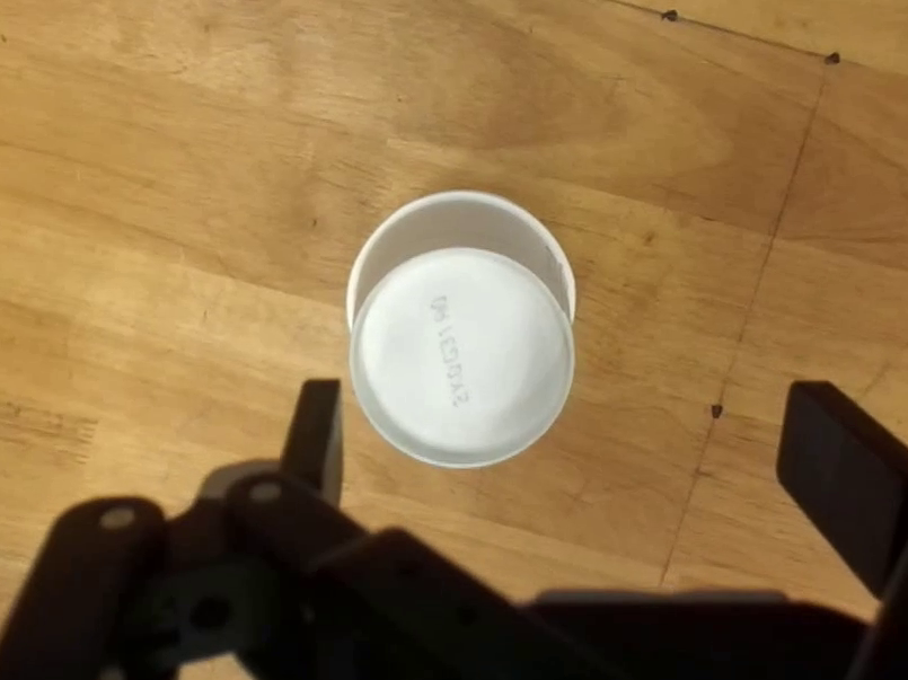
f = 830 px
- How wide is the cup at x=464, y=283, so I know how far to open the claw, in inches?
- 2.6 in.
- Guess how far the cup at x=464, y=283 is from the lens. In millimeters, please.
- 242 mm.
